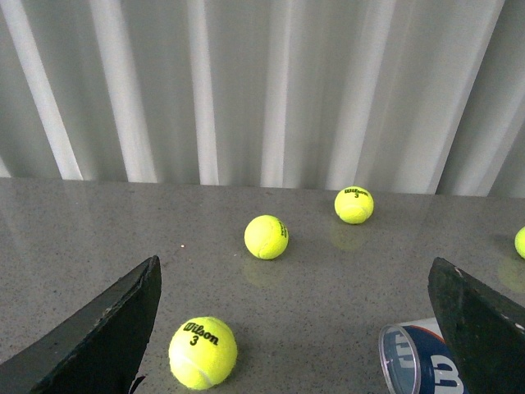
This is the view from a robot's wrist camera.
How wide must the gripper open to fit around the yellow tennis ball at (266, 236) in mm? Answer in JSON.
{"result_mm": 64}

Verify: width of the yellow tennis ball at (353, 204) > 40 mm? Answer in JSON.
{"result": true}

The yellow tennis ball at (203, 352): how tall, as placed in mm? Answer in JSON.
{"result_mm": 64}

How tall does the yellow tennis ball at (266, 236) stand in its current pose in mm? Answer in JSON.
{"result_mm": 62}

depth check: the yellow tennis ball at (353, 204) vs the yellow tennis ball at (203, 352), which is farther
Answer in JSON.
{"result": "yellow tennis ball at (353, 204)"}

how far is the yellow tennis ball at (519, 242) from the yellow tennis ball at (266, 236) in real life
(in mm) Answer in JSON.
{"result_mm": 429}

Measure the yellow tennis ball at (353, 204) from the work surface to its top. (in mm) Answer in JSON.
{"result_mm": 64}

